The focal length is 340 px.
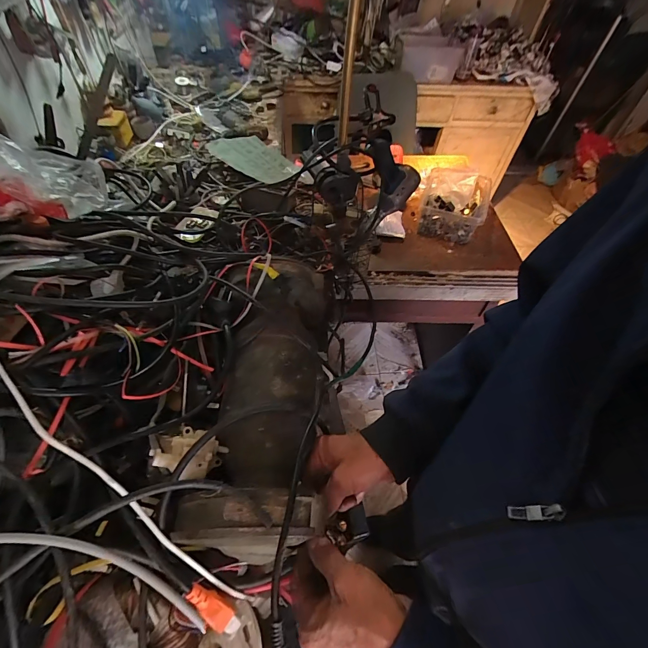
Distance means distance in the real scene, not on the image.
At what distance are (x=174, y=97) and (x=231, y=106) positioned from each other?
0.274m

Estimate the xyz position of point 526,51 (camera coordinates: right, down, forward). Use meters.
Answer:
(1.047, -1.413, 1.766)

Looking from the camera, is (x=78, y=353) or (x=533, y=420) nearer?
(x=533, y=420)

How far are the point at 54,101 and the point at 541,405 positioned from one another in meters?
1.333

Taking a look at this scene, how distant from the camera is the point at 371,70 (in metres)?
1.954

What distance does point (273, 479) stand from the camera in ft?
1.209

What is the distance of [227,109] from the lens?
4.981 feet

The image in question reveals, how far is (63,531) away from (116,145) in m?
1.240

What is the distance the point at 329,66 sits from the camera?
7.484ft

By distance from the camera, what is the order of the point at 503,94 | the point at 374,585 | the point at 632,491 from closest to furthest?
the point at 632,491 → the point at 374,585 → the point at 503,94

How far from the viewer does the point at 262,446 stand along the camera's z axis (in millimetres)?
372

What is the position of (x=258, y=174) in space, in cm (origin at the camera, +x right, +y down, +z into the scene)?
(-20.1, -46.2, 105.1)

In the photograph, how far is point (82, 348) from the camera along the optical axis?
0.351 metres

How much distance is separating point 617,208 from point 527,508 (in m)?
0.236

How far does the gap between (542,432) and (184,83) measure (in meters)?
2.197

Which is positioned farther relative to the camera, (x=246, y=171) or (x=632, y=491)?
(x=246, y=171)

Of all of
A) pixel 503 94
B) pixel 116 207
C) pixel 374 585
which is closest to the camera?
pixel 374 585

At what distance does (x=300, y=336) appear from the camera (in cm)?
47.3

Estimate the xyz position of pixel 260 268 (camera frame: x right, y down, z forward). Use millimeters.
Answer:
(-91, -79, 487)

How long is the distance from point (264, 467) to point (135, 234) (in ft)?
1.364

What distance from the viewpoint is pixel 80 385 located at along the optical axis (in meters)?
0.323

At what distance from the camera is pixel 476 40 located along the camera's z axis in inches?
67.66
